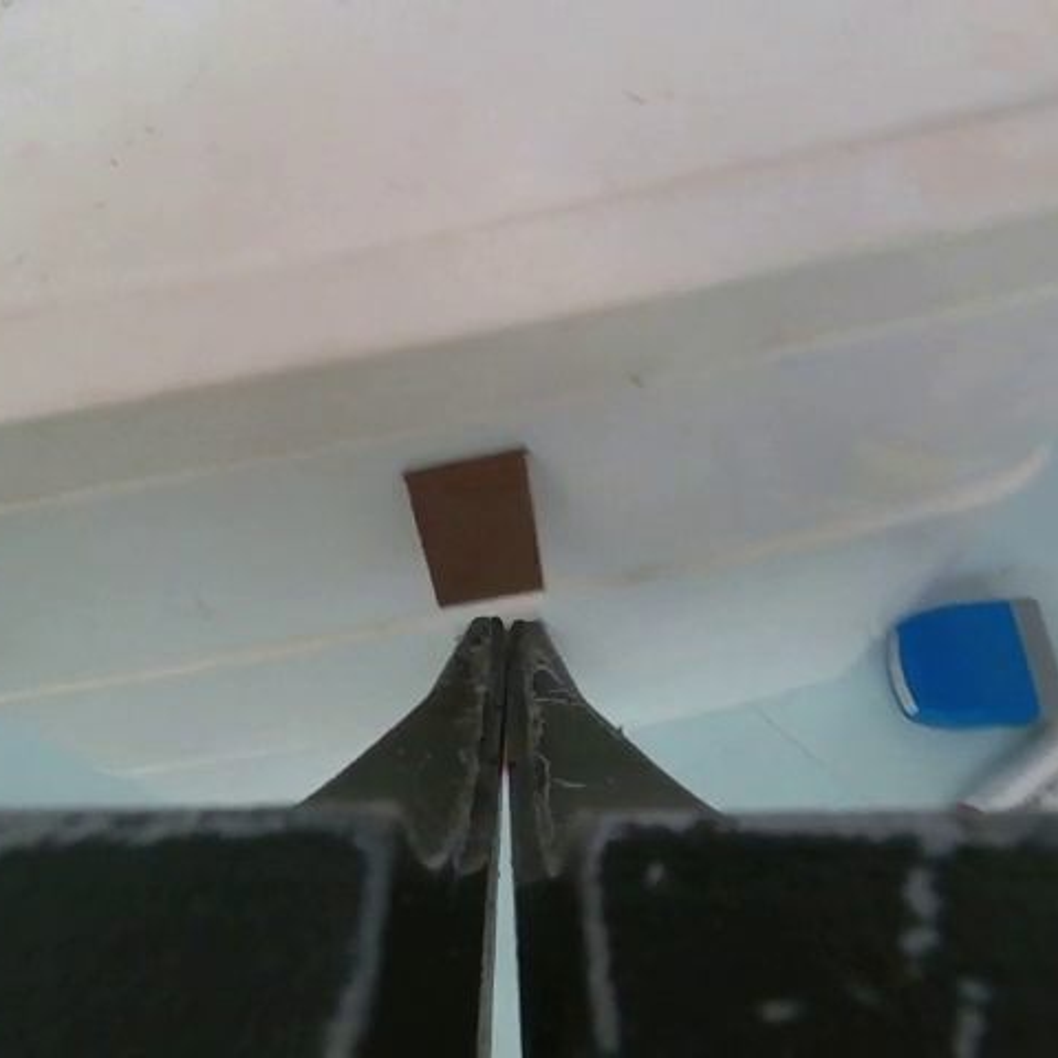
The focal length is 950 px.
- camera to the blue eraser distance pls
Reply in plain English.
- Depth: 331 mm.
- Before I do anything, I need to know how wide the blue eraser is. Reply in plain English.
- 56 mm or so.
